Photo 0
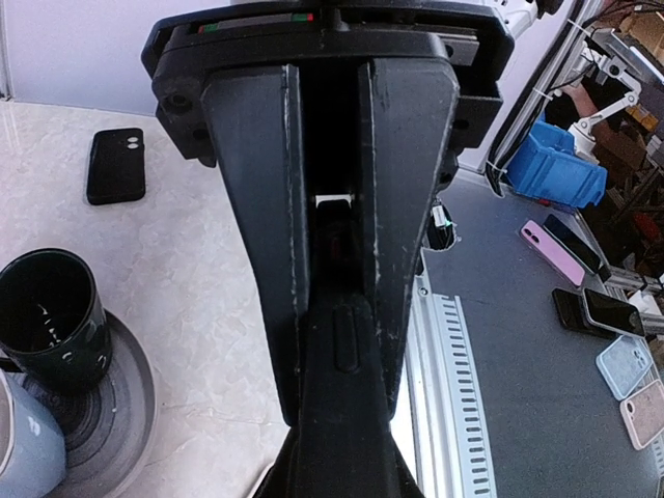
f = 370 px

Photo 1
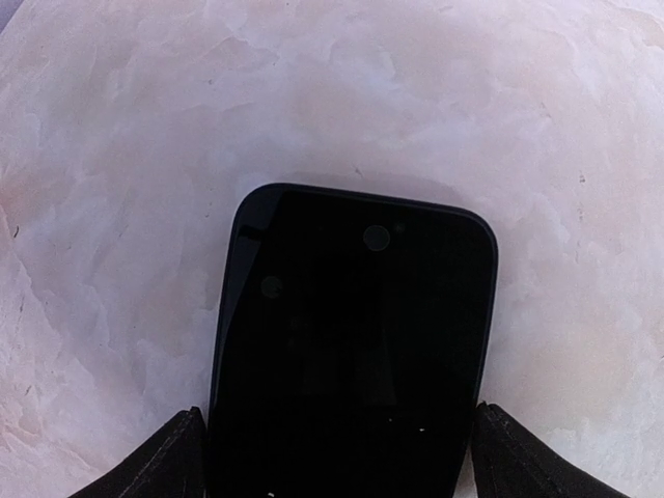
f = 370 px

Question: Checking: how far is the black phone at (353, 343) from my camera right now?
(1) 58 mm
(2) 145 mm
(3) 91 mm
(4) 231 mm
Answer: 3

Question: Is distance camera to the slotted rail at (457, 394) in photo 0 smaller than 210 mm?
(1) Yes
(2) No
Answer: 2

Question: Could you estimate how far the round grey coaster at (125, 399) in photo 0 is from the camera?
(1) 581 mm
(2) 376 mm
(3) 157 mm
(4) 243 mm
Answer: 4

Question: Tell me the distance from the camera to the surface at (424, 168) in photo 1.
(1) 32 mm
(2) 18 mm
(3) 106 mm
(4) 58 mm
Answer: 3

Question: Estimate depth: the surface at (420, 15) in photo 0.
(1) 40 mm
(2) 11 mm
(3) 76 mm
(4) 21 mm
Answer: 3

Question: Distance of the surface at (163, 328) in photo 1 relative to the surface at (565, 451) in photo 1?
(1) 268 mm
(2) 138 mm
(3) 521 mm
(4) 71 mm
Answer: 2

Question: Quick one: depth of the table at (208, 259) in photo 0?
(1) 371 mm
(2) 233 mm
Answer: 1

